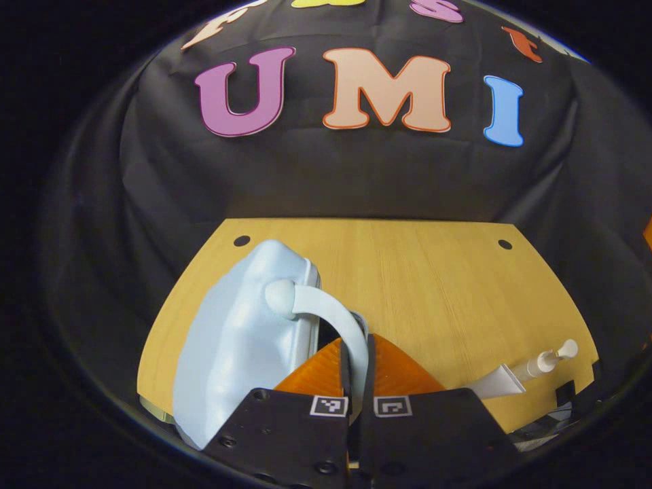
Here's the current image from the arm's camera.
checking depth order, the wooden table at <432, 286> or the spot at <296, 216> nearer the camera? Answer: The wooden table at <432, 286>.
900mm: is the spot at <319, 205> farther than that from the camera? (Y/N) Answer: N.
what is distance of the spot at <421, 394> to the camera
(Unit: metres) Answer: 0.058m.
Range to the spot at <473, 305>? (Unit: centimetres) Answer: 38.7cm.
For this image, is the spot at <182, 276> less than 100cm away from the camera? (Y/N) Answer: Y.
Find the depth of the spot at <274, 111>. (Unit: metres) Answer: 0.449m.
